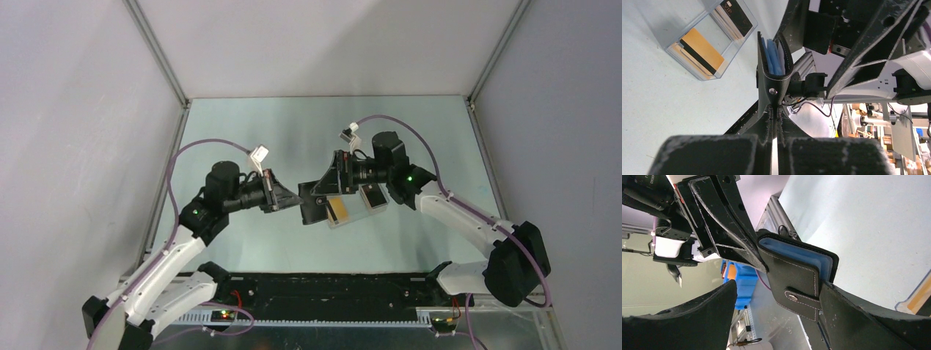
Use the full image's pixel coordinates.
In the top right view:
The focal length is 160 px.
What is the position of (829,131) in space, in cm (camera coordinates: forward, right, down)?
(97.6, 32.8, 27.3)

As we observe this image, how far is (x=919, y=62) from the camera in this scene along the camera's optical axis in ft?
0.969

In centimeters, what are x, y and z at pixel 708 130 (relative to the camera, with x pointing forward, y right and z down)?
(33.5, -14.9, 9.1)

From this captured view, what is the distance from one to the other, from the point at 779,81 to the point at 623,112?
260 mm

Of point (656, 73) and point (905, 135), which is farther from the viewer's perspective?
point (905, 135)

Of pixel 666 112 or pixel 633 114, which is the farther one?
pixel 666 112

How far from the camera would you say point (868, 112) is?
1333mm

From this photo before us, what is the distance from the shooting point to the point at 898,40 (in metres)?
0.145

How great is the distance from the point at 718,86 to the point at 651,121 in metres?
0.141

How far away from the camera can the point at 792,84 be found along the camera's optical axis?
58.1 cm

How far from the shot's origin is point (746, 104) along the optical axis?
0.433m

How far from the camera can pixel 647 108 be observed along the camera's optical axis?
0.833 feet

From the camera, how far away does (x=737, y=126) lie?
1.317 feet

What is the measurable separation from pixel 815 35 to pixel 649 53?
27.3 centimetres

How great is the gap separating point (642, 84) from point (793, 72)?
0.497 metres

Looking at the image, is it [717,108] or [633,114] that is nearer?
[633,114]

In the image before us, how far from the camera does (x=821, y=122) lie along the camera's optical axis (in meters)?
0.865
